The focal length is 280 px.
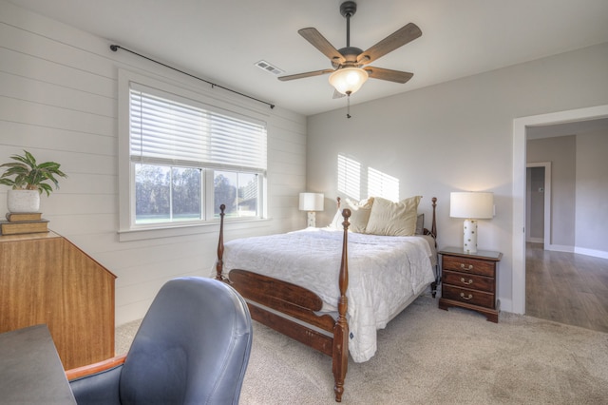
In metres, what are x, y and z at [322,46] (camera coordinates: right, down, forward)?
(0.13, -1.12, 2.01)

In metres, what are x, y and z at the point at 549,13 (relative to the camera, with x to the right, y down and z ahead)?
(2.02, -1.55, 2.30)

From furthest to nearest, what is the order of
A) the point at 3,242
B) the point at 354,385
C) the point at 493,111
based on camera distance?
the point at 493,111 → the point at 354,385 → the point at 3,242

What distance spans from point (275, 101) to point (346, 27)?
2.07 meters

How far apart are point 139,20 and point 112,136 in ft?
3.56

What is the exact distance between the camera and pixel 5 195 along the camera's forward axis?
2213 mm

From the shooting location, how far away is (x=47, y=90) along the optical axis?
7.82 feet

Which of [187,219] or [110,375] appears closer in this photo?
[110,375]

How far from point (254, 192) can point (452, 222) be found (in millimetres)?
2795

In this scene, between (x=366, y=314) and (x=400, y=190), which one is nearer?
(x=366, y=314)

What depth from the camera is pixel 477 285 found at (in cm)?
300

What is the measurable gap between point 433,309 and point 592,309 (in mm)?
1773

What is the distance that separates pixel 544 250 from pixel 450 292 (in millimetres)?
5252

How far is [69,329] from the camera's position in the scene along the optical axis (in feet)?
5.55

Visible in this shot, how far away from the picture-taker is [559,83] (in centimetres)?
295

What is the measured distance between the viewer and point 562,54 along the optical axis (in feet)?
9.57

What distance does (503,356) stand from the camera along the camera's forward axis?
229cm

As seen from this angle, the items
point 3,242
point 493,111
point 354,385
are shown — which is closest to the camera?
point 3,242

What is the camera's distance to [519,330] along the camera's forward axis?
8.97 ft

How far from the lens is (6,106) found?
2207 mm

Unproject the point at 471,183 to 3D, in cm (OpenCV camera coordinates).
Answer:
(208, -23, 346)

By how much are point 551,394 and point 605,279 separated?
3.76 m
